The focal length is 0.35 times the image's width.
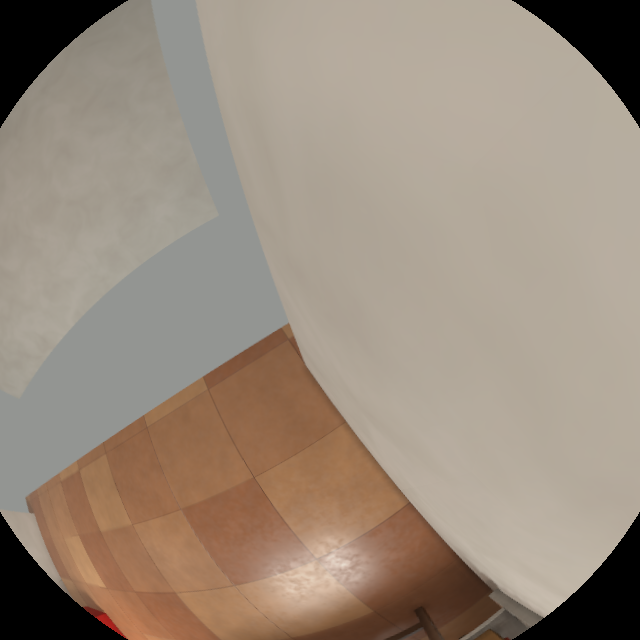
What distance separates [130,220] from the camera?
4.996 ft

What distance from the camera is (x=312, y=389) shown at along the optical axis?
1212 millimetres

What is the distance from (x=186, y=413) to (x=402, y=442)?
132.1 cm

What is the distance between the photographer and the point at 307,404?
117.1cm

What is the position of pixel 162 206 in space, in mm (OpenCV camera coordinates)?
(-1587, -1144, 1673)

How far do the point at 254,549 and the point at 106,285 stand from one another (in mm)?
2865

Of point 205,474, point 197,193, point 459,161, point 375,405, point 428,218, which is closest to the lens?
point 459,161

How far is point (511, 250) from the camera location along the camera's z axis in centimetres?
6.5

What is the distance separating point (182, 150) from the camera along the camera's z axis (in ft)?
4.55

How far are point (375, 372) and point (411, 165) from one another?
0.26 meters

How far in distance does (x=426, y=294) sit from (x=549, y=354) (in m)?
0.08

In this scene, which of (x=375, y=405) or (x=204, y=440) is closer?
(x=375, y=405)

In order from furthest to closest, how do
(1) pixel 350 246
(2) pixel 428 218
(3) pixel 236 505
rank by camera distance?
1. (3) pixel 236 505
2. (1) pixel 350 246
3. (2) pixel 428 218

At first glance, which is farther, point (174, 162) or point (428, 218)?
point (174, 162)

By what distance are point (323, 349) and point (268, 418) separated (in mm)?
825

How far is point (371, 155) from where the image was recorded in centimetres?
9.9

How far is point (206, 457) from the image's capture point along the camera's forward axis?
3.358ft

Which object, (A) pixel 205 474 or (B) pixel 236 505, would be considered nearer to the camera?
(B) pixel 236 505

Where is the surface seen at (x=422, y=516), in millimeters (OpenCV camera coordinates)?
(551, 1057, 790)

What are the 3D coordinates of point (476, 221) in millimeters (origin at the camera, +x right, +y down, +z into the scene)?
(67, -42, 73)

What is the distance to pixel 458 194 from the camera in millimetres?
73

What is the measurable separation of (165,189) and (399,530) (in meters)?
3.17

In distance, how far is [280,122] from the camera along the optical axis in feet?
0.47
